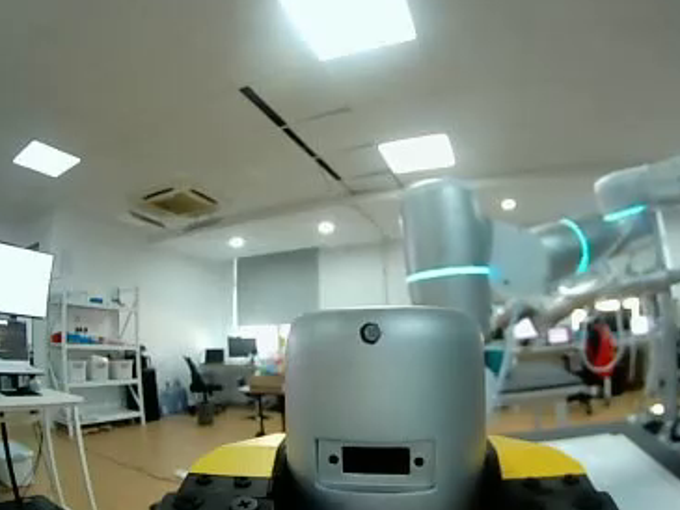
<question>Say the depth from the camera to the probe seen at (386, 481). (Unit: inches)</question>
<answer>around 2.8 in</answer>
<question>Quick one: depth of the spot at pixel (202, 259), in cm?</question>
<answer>around 588.7 cm</answer>
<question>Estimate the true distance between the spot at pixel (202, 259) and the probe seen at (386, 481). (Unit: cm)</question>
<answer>around 620.2 cm</answer>
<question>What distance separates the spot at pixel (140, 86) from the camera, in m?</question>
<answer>around 2.264 m</answer>
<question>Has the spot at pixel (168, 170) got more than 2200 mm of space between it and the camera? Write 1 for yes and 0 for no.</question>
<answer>1</answer>
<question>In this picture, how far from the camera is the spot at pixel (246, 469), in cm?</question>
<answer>around 8.2 cm</answer>
